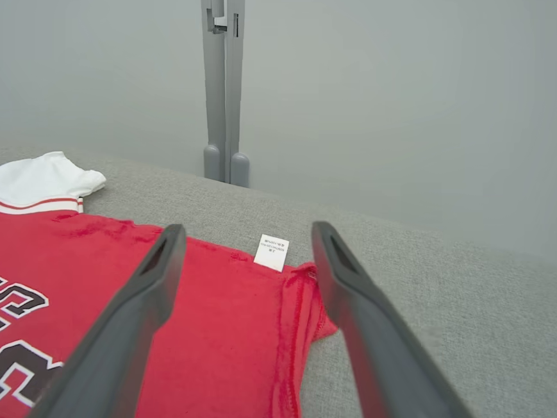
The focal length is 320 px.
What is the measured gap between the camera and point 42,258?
0.248m

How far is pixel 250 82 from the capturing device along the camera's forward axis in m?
0.589

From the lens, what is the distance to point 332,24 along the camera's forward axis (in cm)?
50.7

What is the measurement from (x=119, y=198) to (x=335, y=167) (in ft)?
1.449

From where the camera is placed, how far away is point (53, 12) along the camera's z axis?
0.583 meters

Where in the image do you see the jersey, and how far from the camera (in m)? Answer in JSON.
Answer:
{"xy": [83, 265], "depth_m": 0.249}

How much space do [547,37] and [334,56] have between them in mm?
287

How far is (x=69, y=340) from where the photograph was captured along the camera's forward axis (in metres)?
0.204

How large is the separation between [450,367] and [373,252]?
11.6 cm

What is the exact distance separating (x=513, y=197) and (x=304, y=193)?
37.8cm

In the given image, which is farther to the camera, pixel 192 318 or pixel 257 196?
pixel 257 196

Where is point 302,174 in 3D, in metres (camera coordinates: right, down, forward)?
(0.051, -0.073, 0.688)

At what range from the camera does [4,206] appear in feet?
0.954

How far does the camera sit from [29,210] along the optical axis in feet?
0.944

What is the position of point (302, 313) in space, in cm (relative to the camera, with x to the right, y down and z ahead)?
(1.7, 7.7, 23.9)

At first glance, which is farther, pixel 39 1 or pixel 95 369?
pixel 39 1

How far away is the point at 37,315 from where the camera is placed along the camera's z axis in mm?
212

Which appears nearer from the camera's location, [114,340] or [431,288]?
[114,340]
